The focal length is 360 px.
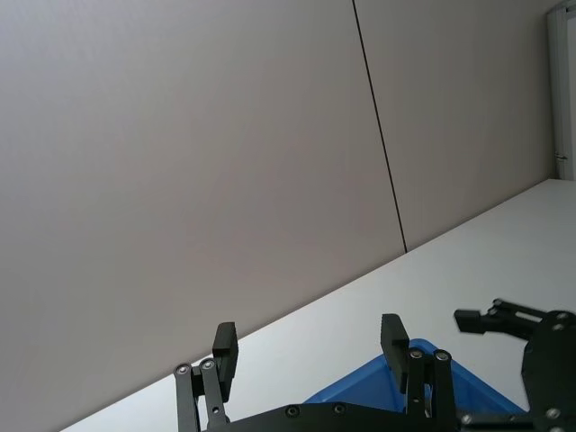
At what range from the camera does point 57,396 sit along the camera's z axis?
1.545 ft

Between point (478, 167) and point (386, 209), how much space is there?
23.2 cm

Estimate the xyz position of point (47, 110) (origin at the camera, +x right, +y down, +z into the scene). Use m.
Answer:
(-0.292, -0.121, 0.424)

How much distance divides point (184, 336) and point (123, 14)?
0.445 metres

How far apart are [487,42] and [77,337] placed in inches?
32.83

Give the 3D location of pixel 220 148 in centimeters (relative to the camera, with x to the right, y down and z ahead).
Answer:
(-9.9, -9.0, 50.9)

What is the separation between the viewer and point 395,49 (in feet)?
1.932

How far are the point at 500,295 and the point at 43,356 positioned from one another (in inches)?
24.71

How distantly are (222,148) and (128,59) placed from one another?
16.2cm

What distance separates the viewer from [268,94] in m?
0.523

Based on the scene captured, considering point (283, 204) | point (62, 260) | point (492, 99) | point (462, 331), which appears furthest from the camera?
point (492, 99)

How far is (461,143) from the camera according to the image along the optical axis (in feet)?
2.222

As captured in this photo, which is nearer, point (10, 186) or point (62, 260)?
point (10, 186)

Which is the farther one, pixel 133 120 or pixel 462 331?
pixel 133 120

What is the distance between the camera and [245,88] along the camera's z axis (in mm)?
508

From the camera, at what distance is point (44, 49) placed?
0.413m

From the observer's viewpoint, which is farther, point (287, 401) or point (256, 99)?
point (256, 99)

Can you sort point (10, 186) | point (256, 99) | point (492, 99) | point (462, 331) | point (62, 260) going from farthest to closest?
1. point (492, 99)
2. point (256, 99)
3. point (62, 260)
4. point (10, 186)
5. point (462, 331)

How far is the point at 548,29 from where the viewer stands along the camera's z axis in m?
0.697

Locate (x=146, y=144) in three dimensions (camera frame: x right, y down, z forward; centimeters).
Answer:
(-19.1, -8.8, 47.2)

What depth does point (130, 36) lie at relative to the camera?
0.444 metres

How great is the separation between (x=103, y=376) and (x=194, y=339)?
13.1cm

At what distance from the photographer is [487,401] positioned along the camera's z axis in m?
0.289
